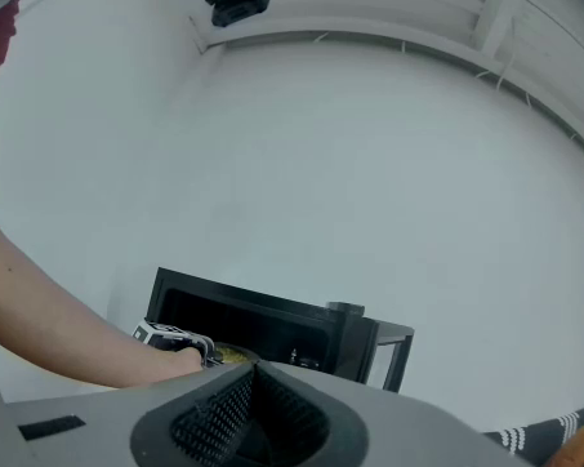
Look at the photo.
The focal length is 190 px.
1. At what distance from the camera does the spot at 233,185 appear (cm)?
84.3 cm
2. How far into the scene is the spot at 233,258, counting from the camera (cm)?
73.5 cm
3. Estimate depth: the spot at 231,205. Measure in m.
0.810 m
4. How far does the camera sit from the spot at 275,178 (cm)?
84.7 cm
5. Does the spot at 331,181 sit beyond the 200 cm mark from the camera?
no
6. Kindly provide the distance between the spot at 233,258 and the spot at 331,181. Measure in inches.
20.5 in
